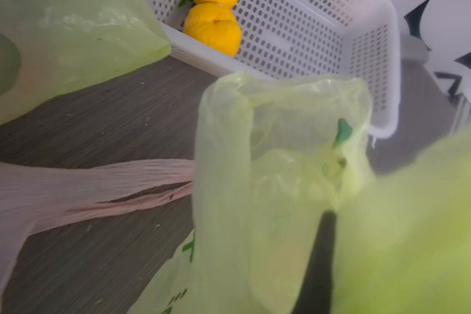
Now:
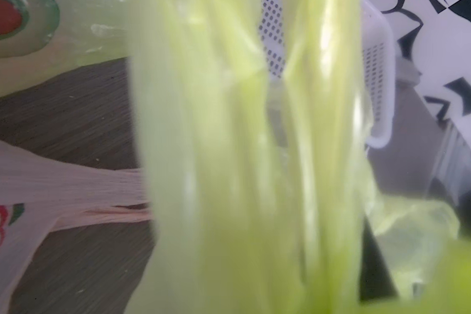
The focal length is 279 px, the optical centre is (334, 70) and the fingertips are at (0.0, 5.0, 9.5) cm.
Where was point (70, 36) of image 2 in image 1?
[38, 72]
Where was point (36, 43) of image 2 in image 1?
[2, 86]
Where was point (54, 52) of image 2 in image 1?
[24, 90]
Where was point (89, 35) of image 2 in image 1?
[58, 68]
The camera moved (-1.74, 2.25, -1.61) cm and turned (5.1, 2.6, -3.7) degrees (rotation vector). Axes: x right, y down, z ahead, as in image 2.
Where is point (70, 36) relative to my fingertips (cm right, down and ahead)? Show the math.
In image 1: (38, 72)
Lens distortion: small
Corrected for the turn = (38, 72) rotated by (-5.1, -2.6, 3.7) degrees = (9, 77)
Parallax in x = 9 - 70 = -61 px
Pixels from centre = 9 - 334 = -325 px
Depth = (focal length · move right - pixels from centre · move ahead) / parallax = (279 · (-1.74) - (-325) · (-1.61)) / (-61) = (-485.46 - 523.25) / (-61) = -1008.71 / (-61) = 16.5 cm
Right of the camera ≈ -15.7 cm
Down from the camera ≈ -1.9 cm
Offset = (right, down, depth) - fingertips = (-15.7, -1.9, 16.5) - (0.0, 5.0, 9.5) = (-15.7, -6.9, 7.0) cm
Would the fingertips close on that exact spot? no
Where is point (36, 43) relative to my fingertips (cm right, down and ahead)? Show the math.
In image 1: (2, 86)
Lens distortion: small
Corrected for the turn = (2, 86) rotated by (-5.1, -2.6, 3.7) degrees = (-34, 89)
Parallax in x = -34 - 36 = -70 px
Pixels from centre = -34 - 334 = -368 px
Depth = (focal length · move right - pixels from centre · move ahead) / parallax = (279 · (-1.74) - (-368) · (-1.61)) / (-70) = (-485.46 - 592.48) / (-70) = -1077.94 / (-70) = 15.4 cm
Right of the camera = (x - centre x) · depth / focal length = (36 - 334) · 15.4 / 279 = -16.4 cm
Down from the camera = (y - centre y) · depth / focal length = (43 - 70) · 15.4 / 279 = -1.5 cm
Offset = (right, down, depth) - fingertips = (-16.4, -1.5, 15.4) - (0.0, 5.0, 9.5) = (-16.4, -6.5, 5.9) cm
Would the fingertips close on that exact spot? no
